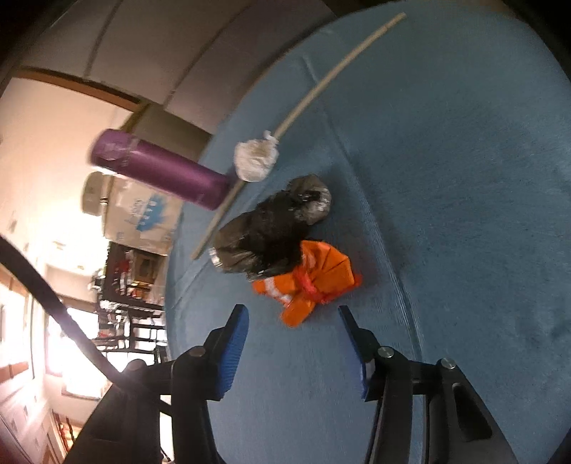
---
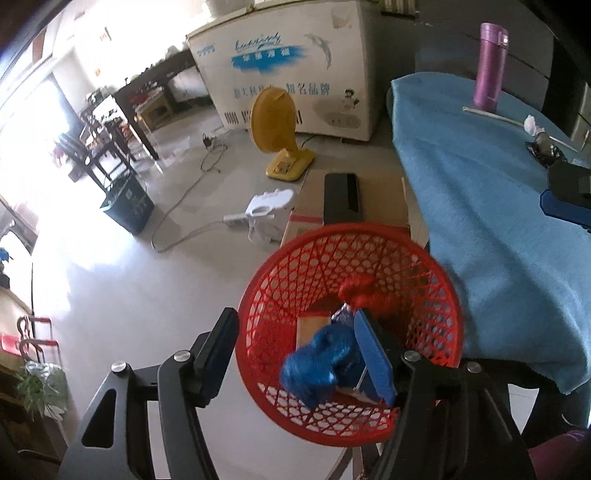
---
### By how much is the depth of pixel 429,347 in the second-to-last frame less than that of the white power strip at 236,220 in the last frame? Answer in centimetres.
91.7 centimetres

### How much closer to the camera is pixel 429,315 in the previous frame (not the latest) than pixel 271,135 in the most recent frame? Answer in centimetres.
82.6 centimetres

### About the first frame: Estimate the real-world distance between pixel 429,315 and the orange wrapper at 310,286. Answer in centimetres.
8.5 centimetres

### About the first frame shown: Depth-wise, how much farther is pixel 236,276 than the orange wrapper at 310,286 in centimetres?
10.3 centimetres

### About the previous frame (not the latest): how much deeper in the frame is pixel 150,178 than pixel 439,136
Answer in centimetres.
13.1 centimetres

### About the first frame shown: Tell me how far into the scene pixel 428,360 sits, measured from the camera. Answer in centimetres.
10.4 centimetres

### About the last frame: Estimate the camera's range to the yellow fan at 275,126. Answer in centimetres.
92.3 centimetres

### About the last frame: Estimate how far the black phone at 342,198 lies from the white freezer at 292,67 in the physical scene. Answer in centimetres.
93.7 centimetres

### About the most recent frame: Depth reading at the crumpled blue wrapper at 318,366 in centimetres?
22.1 centimetres

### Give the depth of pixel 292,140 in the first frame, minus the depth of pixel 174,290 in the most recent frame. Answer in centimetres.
-69.8 centimetres

